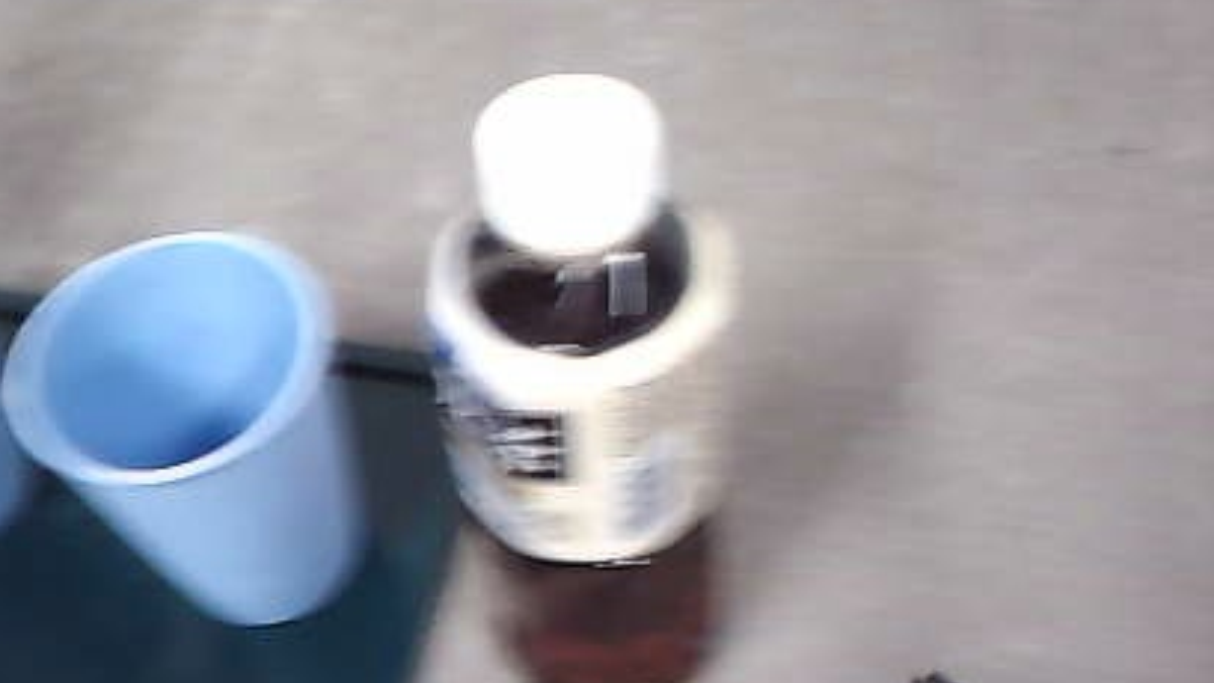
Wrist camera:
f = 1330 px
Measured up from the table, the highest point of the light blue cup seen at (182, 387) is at 109 mm.
